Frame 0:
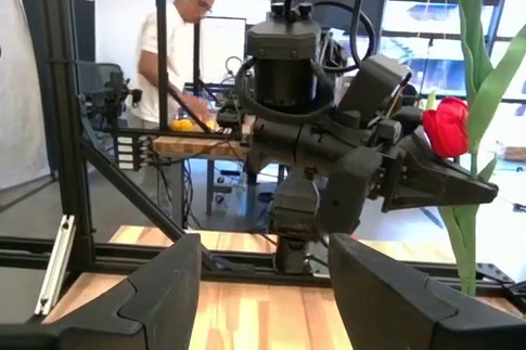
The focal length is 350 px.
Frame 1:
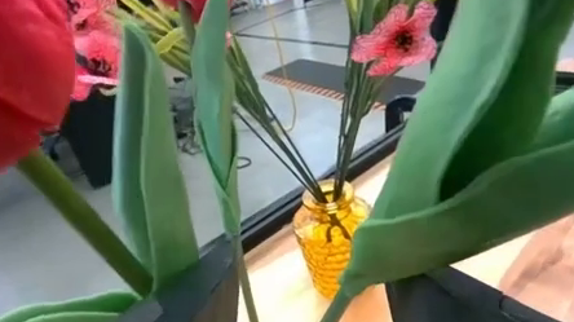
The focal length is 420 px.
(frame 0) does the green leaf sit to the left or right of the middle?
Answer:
Right.
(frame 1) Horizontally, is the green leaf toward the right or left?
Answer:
Left.
